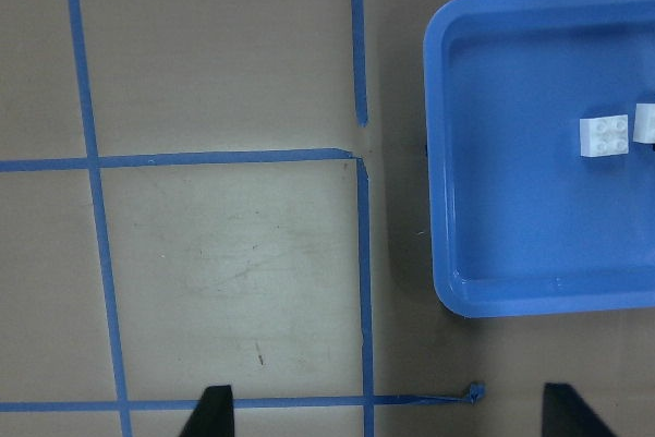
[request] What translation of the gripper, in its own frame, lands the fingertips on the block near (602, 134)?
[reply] right: 19.3 cm, then up: 8.9 cm, then forward: 27.2 cm
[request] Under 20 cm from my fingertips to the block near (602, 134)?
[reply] no
